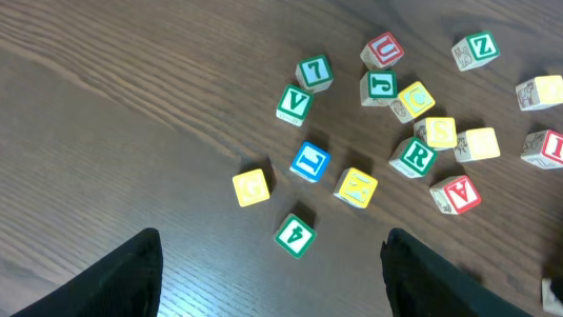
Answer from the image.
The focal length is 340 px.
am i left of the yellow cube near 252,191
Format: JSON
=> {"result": false}
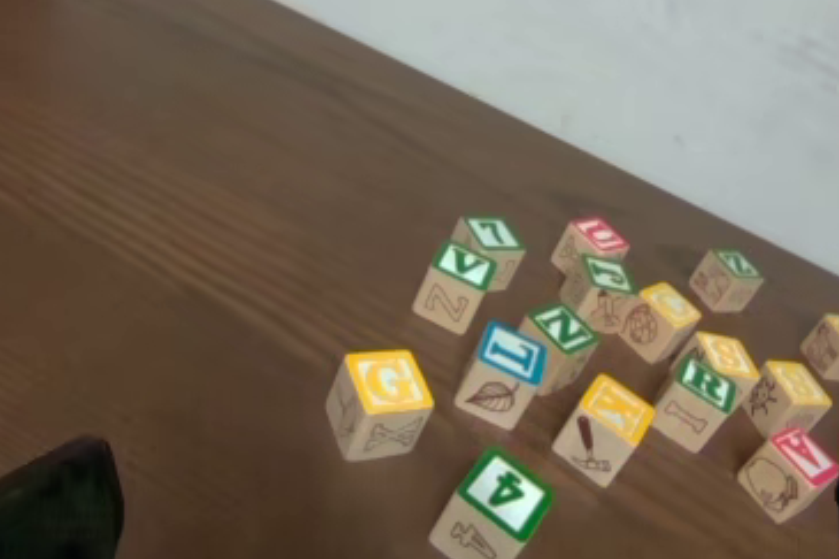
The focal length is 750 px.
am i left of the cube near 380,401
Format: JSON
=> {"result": false}
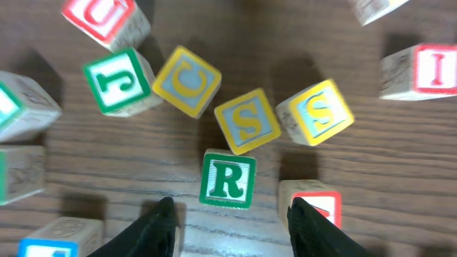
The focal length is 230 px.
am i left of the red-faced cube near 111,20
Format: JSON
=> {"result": false}
